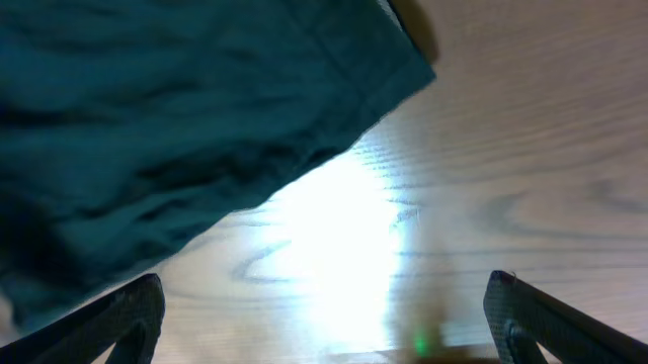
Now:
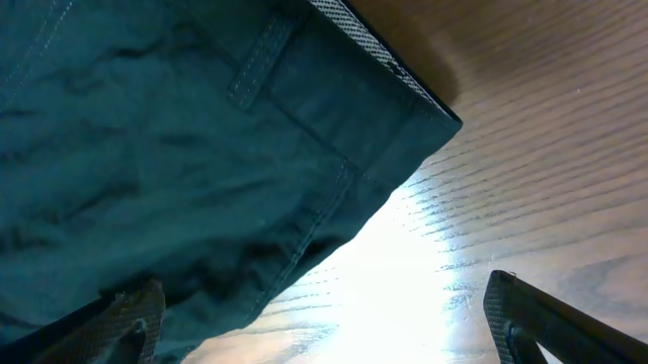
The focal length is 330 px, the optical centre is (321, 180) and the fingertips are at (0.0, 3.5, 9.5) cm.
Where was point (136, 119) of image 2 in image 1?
[206, 33]
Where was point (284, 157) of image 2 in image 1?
[311, 79]
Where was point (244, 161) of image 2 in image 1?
[282, 78]
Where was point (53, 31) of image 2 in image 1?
out of view
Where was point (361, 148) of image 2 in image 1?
[368, 81]
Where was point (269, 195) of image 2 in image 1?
[294, 108]
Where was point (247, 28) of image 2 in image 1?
out of view
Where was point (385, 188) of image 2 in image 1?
[377, 112]
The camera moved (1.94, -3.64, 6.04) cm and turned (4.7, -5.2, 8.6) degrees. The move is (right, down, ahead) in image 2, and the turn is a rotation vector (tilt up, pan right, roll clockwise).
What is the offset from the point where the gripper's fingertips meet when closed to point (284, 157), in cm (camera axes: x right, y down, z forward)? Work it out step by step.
Match in image 1: (311, 79)
Lens distortion: small
With the camera's turn undone = (311, 79) rotated by (-4.7, 5.2, -8.6) degrees = (328, 108)
Shift in y = 108 - 157 = -49 px
Pixels from centre = 108 - 180 = -72 px
Depth = (focal length × move down - pixels from centre × move ahead) / shift = (330 × (-3.64) - (-72) × 6.04) / (-49) = (-1201.2 - (-434.88)) / (-49) = -766.32 / (-49) = 15.6 cm
Right of the camera = (x - centre x) × depth / focal length = (284 - 321) × 15.6 / 330 = -1.7 cm
Down from the camera = (y - centre y) × depth / focal length = (157 - 180) × 15.6 / 330 = -1.1 cm
Offset = (right, down, depth) - fingertips = (-1.7, -1.1, 15.6) - (0.0, 3.5, 9.5) = (-1.7, -4.6, 6.1) cm
Between the fingers? no
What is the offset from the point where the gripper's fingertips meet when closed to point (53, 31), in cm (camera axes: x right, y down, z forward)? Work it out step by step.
Match in image 1: out of view, so can't triangulate
Depth ≈ 15.4 cm
Right of the camera ≈ -12.7 cm
Down from the camera ≈ -7.0 cm
Offset = (right, down, depth) - fingertips = (-12.7, -7.0, 15.4) - (0.0, 3.5, 9.5) = (-12.7, -10.5, 5.9) cm
Between the fingers? no
